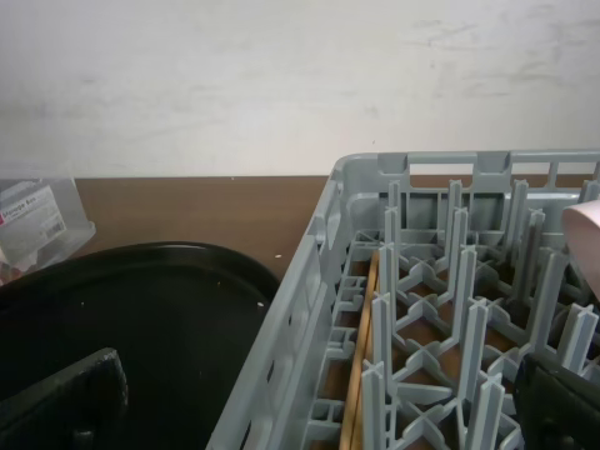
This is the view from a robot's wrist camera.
[request] Along the viewing direction, how far away is point 553,375?
[reply] 79 mm
[request] closer one? point 304,184 / point 3,314
[reply] point 3,314
[request] Of the two, point 280,255 and point 38,106, which is closest to the camera?
[reply] point 280,255
[request] I'd like the distance from the camera to point 133,189.
[reply] 691 mm
